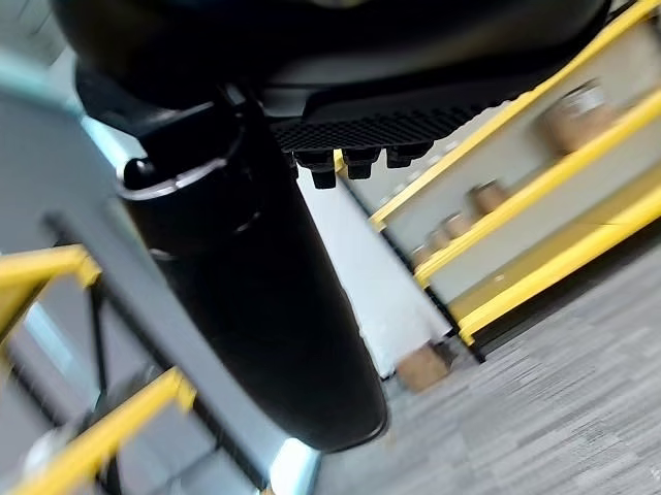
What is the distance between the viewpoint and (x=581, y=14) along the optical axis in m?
0.047

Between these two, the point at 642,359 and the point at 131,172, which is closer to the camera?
the point at 131,172

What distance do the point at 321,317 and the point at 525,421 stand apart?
1435 mm

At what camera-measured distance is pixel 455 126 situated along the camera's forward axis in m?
0.068

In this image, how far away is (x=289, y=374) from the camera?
2.93 inches

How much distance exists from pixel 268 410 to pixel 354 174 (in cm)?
8.6

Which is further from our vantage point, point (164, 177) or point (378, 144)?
point (378, 144)

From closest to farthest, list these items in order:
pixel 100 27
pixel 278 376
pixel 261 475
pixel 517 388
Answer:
pixel 100 27 < pixel 278 376 < pixel 261 475 < pixel 517 388

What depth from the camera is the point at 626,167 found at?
142.4 centimetres

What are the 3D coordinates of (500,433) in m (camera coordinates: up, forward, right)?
(-0.687, 1.194, 0.660)

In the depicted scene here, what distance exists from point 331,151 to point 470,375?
1.849 metres

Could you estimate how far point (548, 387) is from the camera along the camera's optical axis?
1.193 metres

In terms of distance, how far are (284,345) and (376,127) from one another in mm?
52

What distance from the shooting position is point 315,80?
50 mm

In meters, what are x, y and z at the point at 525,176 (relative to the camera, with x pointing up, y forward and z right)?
(0.393, 1.564, 0.983)

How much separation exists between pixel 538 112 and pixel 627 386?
3.972 ft

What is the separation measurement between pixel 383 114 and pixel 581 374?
4.816 ft

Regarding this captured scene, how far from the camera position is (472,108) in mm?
60

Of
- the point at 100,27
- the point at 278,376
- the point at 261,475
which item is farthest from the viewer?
the point at 261,475

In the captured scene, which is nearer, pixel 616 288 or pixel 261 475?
pixel 261 475

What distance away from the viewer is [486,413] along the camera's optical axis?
1.336m

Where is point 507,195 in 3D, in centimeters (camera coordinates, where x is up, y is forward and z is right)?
(30.3, 157.6, 90.2)

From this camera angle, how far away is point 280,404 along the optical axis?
0.080 metres
